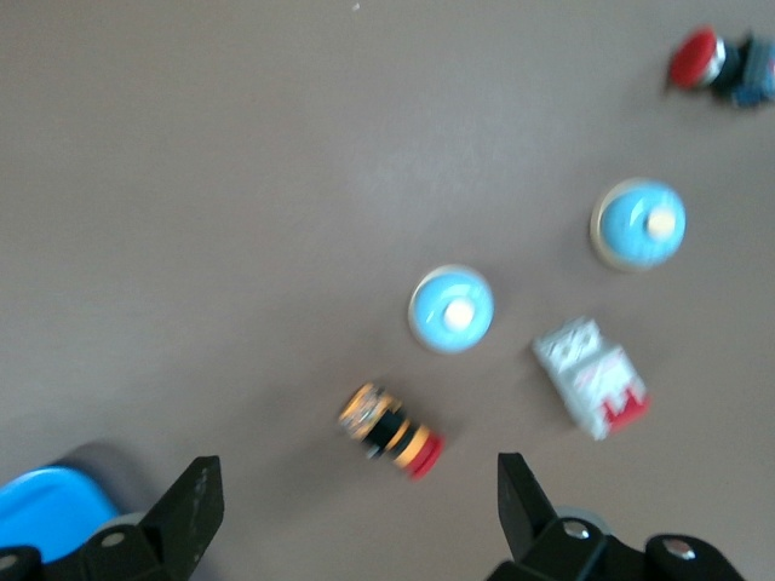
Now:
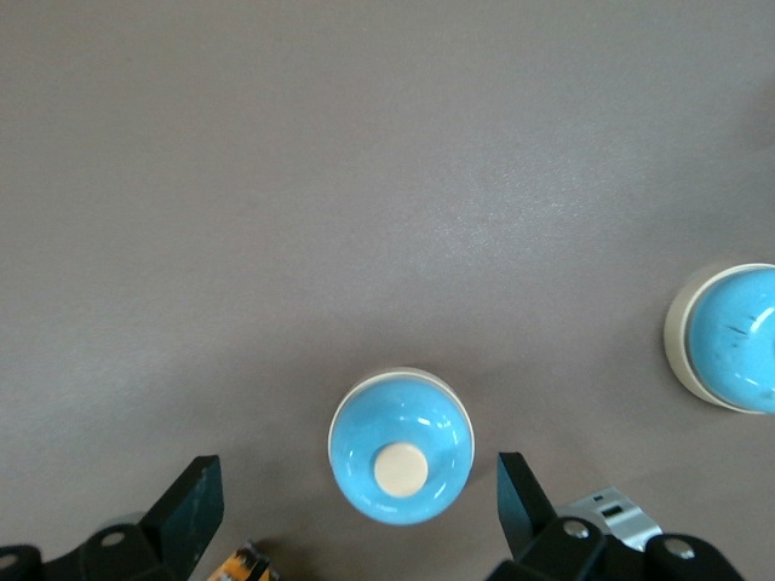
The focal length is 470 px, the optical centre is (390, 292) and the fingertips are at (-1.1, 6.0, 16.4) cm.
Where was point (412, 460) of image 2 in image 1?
[464, 309]
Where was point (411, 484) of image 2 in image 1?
[464, 322]
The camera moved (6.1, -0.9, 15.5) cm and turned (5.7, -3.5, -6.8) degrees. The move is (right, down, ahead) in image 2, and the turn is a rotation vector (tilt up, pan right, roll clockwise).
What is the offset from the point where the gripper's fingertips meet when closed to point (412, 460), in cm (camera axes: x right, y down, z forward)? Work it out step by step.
Match in image 1: (464, 309)
Lens distortion: small
Corrected for the turn = (464, 309) rotated by (-5.7, 3.5, 6.8) degrees = (489, 367)
Parallax in y = 367 - 460 = -93 px
Pixels from centre = 367 - 292 = 75 px
Depth = (focal length × move down - pixels from centre × move ahead) / parallax = (470 × (-0.9) - 75 × 15.5) / (-93) = (-423 - 1162.5) / (-93) = -1585.5 / (-93) = 17.0 cm
Right of the camera = (x - centre x) × depth / focal length = (412 - 390) × 17.0 / 470 = 0.8 cm
Down from the camera = (y - centre y) × depth / focal length = (460 - 292) × 17.0 / 470 = 6.1 cm
From the fingertips = (right, down, depth) - fingertips = (0.8, 6.1, 17.0) - (-1.1, 6.0, 16.4) = (1.9, 0.1, 0.6) cm
Between the fingers? maybe
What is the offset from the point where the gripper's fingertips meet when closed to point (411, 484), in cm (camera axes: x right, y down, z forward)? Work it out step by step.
Match in image 1: (464, 322)
Lens distortion: small
Corrected for the turn = (464, 322) rotated by (-5.7, 3.5, 6.8) degrees = (488, 380)
Parallax in y = 380 - 484 = -104 px
Pixels from centre = 380 - 292 = 88 px
Depth = (focal length × move down - pixels from centre × move ahead) / parallax = (470 × (-0.9) - 88 × 15.5) / (-104) = (-423 - 1364) / (-104) = -1787 / (-104) = 17.2 cm
Right of the camera = (x - centre x) × depth / focal length = (411 - 390) × 17.2 / 470 = 0.8 cm
Down from the camera = (y - centre y) × depth / focal length = (484 - 292) × 17.2 / 470 = 7.0 cm
From the fingertips = (right, down, depth) - fingertips = (0.8, 7.0, 17.2) - (-1.1, 6.0, 16.4) = (1.9, 1.0, 0.8) cm
Between the fingers? maybe
